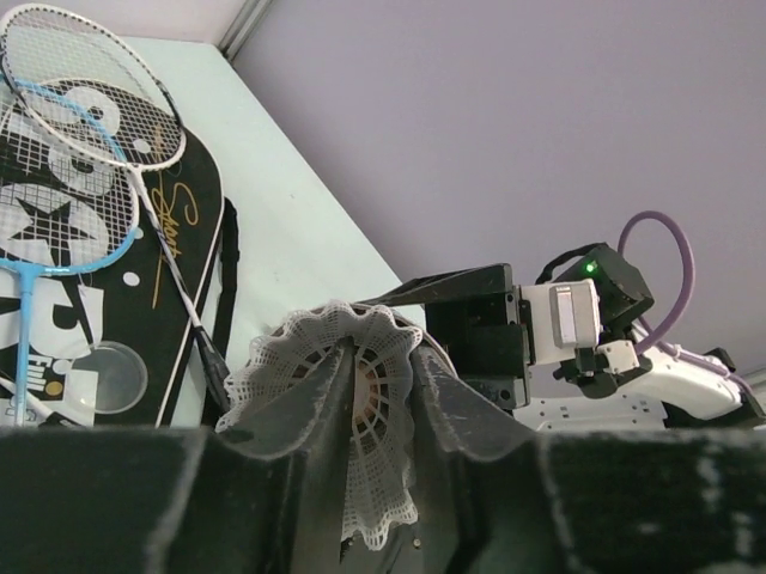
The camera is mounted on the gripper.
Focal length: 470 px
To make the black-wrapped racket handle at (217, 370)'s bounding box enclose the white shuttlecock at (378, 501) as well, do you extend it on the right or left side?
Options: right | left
right
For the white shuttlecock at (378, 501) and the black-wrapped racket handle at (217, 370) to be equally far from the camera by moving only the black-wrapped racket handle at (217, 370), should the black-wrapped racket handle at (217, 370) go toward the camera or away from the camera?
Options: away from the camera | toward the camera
toward the camera
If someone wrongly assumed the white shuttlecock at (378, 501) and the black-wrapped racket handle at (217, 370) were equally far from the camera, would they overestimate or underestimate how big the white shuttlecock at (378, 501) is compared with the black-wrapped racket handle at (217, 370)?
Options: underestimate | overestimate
overestimate
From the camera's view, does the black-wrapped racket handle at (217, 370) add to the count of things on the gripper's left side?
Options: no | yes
yes
